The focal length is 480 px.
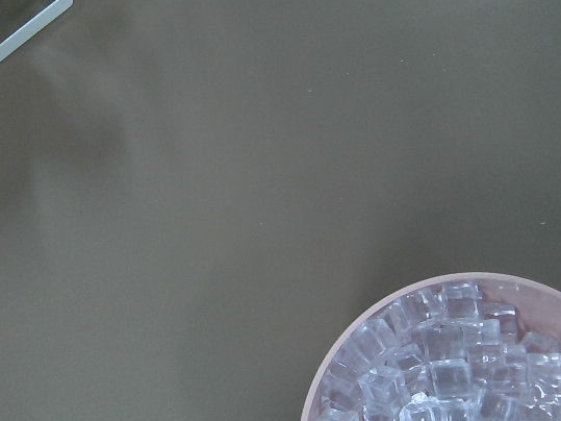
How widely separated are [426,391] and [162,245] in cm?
21.1

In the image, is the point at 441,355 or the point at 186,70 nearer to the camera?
the point at 441,355

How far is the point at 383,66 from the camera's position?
0.380 meters

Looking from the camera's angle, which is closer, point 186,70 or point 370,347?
point 370,347

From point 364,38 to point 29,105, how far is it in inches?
10.61

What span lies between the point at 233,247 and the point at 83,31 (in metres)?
0.211

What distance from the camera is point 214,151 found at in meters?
0.375

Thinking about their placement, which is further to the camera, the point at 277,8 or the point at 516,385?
the point at 277,8

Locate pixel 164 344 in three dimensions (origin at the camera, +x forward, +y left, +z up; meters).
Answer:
(0.361, 0.087, -0.100)

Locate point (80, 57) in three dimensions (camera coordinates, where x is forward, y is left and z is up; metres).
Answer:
(0.385, 0.159, 0.121)

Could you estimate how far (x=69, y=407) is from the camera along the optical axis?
14.06 inches

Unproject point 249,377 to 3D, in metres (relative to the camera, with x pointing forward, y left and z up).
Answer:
(0.358, 0.023, -0.124)

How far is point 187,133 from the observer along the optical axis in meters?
0.377

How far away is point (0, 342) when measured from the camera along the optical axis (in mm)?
363

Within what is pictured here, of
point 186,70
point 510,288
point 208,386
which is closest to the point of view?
point 510,288

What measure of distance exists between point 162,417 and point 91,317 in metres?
0.092

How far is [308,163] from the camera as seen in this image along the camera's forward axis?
1.225ft

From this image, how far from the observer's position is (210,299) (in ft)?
1.194

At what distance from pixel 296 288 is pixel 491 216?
15.7 centimetres

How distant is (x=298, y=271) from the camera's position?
0.365 meters

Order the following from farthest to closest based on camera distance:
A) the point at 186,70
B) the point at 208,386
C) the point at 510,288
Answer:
the point at 186,70, the point at 208,386, the point at 510,288

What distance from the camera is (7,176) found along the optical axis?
0.376 meters

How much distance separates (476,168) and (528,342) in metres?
0.132
